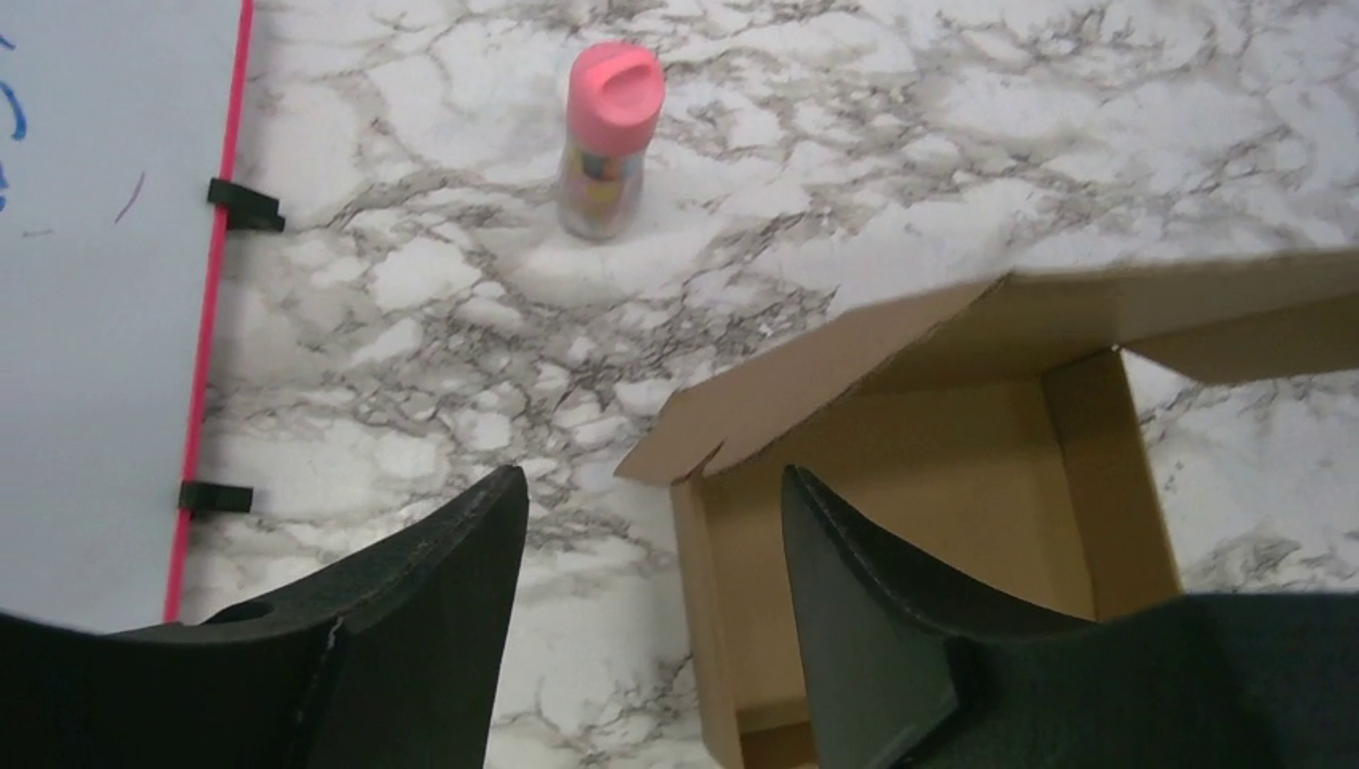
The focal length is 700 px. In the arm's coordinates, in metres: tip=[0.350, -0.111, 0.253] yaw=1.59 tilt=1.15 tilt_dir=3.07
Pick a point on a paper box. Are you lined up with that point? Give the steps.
Paper box: pixel (946, 401)
Going straight down, the gripper lands at: (586, 543)
Error right in the picture ≈ 0.220 m
Error up in the picture ≈ 0.087 m
Picture right, in the arm's axes = (cos(yaw), sin(yaw)) = (cos(1.59), sin(1.59)) = (-0.019, 1.000)
Picture up, in the arm's axes = (-sin(yaw), cos(yaw)) = (-1.000, -0.019)
Move = error right * picture right + error up * picture up = 0.220 * (-0.019, 1.000) + 0.087 * (-1.000, -0.019) = (-0.091, 0.218) m
New position = tip + move = (0.350, -0.111) + (-0.091, 0.218) = (0.259, 0.107) m
Distance to move = sqrt((-0.091)^2 + 0.218^2) = 0.236 m
Lined up (within 0.02 m)? 0.236 >= 0.02, so no
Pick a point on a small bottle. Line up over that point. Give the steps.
Small bottle: pixel (616, 95)
Going straight down, the gripper lands at: (586, 543)
Error right in the picture ≈ -0.002 m
Error up in the picture ≈ 0.180 m
Picture right, in the arm's axes = (cos(yaw), sin(yaw)) = (cos(1.59), sin(1.59)) = (-0.019, 1.000)
Picture up, in the arm's axes = (-sin(yaw), cos(yaw)) = (-1.000, -0.019)
Move = error right * picture right + error up * picture up = -0.002 * (-0.019, 1.000) + 0.180 * (-1.000, -0.019) = (-0.180, -0.005) m
New position = tip + move = (0.350, -0.111) + (-0.180, -0.005) = (0.170, -0.116) m
Distance to move = sqrt((-0.180)^2 + (-0.005)^2) = 0.180 m
Lined up already (within 0.02 m)? 0.180 >= 0.02, so no
